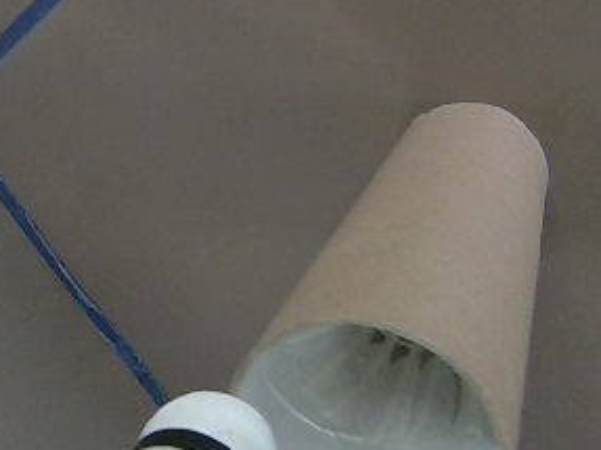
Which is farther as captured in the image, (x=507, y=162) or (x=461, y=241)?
(x=507, y=162)

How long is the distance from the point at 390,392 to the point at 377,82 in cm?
18.1

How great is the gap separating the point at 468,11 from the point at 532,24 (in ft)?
0.085

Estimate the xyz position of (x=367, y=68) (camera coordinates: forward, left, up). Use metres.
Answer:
(0.434, -0.029, 0.069)

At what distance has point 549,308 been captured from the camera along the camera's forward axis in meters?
0.449

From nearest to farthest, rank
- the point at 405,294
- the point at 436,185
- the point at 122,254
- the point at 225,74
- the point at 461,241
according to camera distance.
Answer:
1. the point at 405,294
2. the point at 461,241
3. the point at 436,185
4. the point at 225,74
5. the point at 122,254

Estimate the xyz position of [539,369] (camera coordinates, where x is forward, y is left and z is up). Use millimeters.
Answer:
(460, -104, -63)

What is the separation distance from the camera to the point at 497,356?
9.29 inches

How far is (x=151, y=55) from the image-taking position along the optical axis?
459 millimetres

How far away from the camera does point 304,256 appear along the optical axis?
0.472 meters

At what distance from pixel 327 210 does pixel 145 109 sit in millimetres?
100

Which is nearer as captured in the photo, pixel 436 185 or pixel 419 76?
pixel 436 185

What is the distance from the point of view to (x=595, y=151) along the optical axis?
1.381ft

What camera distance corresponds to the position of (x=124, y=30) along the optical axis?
45.9 centimetres

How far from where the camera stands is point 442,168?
0.332 metres

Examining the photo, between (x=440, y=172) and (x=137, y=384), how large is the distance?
0.258 meters

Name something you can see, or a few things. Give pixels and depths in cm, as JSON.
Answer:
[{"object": "tube", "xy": [430, 245], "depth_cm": 26.4}]

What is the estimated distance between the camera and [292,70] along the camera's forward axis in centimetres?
44.3
